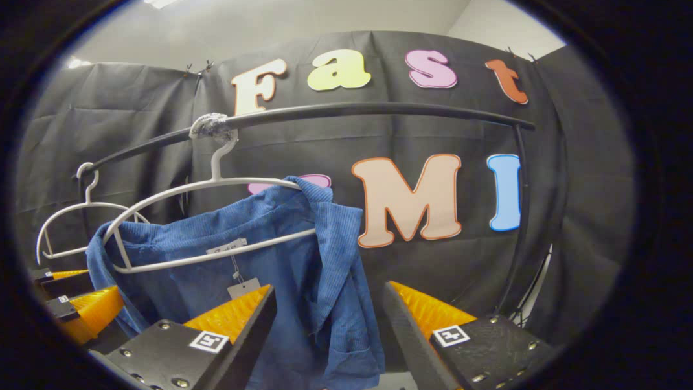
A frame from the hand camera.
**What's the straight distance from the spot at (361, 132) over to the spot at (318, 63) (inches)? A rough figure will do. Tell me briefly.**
~16 inches

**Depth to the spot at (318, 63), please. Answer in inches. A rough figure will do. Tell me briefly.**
Depth: 26 inches.

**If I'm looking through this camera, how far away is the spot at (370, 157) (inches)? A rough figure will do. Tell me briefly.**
Its depth is about 25 inches.

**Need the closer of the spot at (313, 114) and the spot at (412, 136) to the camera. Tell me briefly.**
the spot at (313, 114)

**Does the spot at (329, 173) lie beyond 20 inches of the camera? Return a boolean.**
True

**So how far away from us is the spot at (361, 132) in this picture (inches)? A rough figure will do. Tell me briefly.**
Looks like 25 inches.

